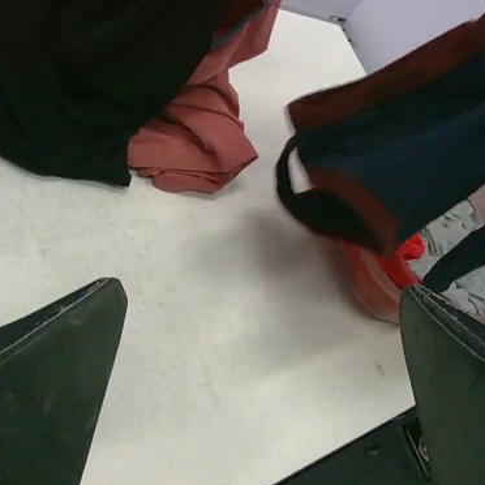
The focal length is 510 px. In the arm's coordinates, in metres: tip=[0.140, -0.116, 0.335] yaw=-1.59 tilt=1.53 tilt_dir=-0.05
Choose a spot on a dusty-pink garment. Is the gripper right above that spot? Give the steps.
Dusty-pink garment: pixel (194, 147)
Going straight down, the gripper lands at: (18, 476)
Offset right in the picture ~ 0.076 m
Offset up in the picture ~ 0.337 m
Picture right, in the arm's axes = (cos(yaw), sin(yaw)) = (cos(-1.59), sin(-1.59)) = (-0.019, -1.000)
Picture up, in the arm's axes = (-sin(yaw), cos(yaw)) = (1.000, -0.019)
Move = offset right * picture right + offset up * picture up = 0.076 * (-0.019, -1.000) + 0.337 * (1.000, -0.019) = (0.336, -0.082) m
Target = tip + move = (0.140, -0.116) + (0.336, -0.082) = (0.476, -0.198) m
Length of the move = sqrt(0.336**2 + (-0.082)**2) = 0.346 m
Lined up (within 0.02 m)? 0.346 >= 0.02, so no
